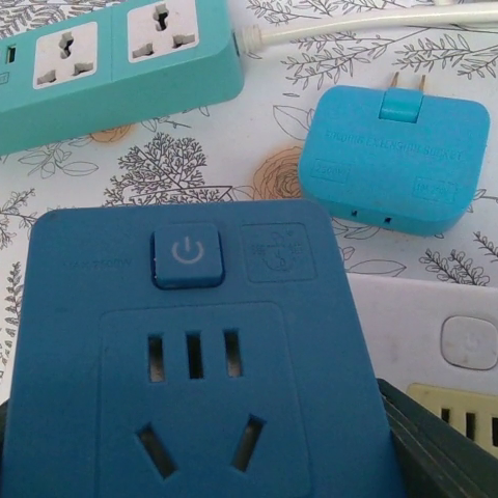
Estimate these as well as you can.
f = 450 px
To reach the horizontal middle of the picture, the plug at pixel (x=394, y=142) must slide left.
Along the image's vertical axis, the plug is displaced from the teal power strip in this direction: down.
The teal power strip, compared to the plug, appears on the left side in the image.
